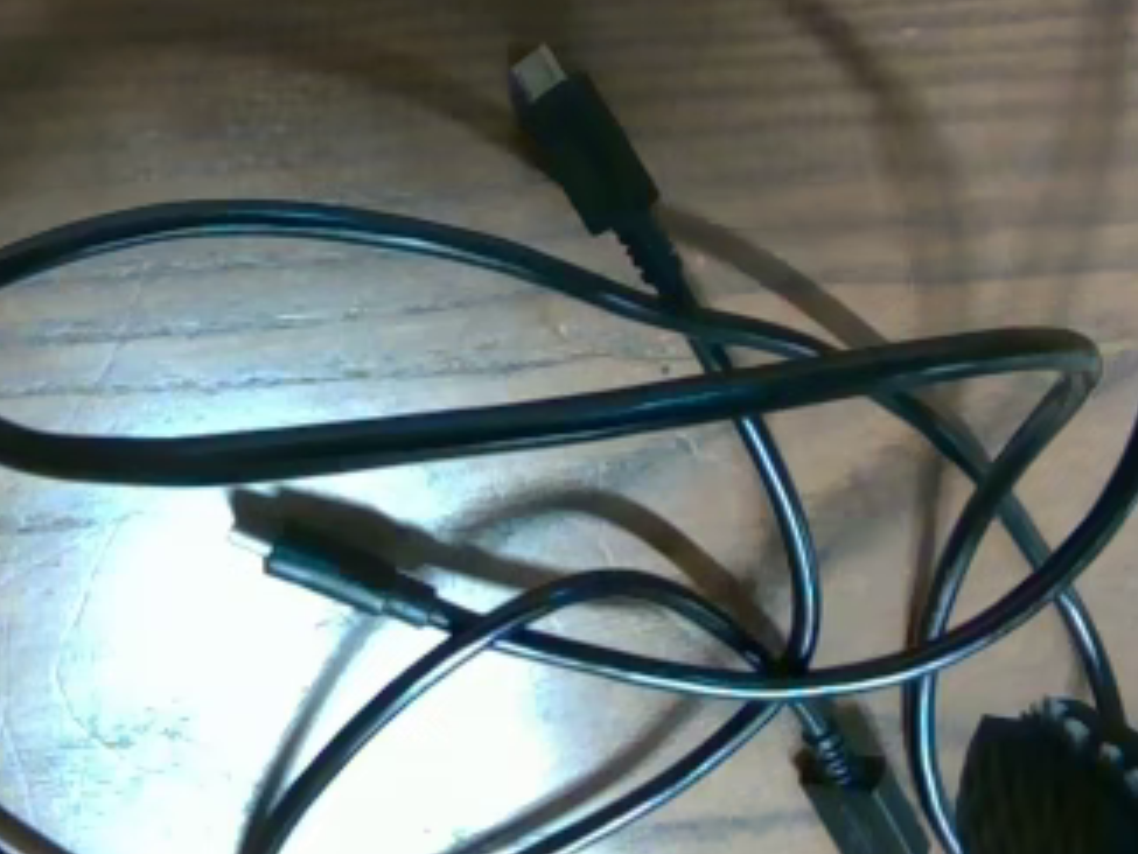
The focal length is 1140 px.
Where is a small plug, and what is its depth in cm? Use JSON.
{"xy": [330, 568], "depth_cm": 16.8}
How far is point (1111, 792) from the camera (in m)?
0.080
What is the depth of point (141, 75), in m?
0.152
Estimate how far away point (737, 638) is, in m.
0.184
